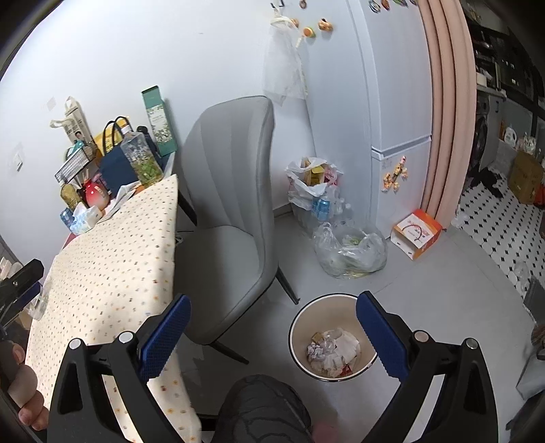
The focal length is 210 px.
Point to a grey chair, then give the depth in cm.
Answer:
(230, 204), 75.0 cm

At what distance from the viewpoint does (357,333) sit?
59.4 centimetres

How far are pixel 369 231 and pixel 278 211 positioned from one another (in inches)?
27.59

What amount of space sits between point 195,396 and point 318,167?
134.9 centimetres

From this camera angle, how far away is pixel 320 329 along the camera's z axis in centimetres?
65.3

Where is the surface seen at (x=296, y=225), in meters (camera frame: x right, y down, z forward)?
(0.158, -0.055, 1.361)

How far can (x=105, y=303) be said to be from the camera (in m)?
0.279

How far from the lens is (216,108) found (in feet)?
2.022

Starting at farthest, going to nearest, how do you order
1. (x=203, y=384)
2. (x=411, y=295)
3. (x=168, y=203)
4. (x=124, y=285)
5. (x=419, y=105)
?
(x=411, y=295) > (x=203, y=384) > (x=419, y=105) > (x=168, y=203) > (x=124, y=285)

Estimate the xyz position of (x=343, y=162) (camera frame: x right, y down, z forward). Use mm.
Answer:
(356, -360, 967)

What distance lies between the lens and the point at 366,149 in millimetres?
756

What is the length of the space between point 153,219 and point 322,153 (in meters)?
0.982

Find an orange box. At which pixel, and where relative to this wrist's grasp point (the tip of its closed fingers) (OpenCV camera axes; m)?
(415, 233), offset (0.767, -0.040, 0.812)

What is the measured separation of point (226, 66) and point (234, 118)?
20.15 inches

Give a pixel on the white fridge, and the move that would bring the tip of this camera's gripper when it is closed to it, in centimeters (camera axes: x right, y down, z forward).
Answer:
(391, 102), offset (44.0, -52.2, 43.8)

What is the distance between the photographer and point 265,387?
0.347 meters

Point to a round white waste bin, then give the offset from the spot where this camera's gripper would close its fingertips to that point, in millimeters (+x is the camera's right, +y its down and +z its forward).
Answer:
[299,321], offset (73, 202, 400)

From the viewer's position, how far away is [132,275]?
0.313m

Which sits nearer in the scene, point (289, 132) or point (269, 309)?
point (269, 309)

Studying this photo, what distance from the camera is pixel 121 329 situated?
0.772ft

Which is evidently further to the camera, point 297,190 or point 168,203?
point 297,190
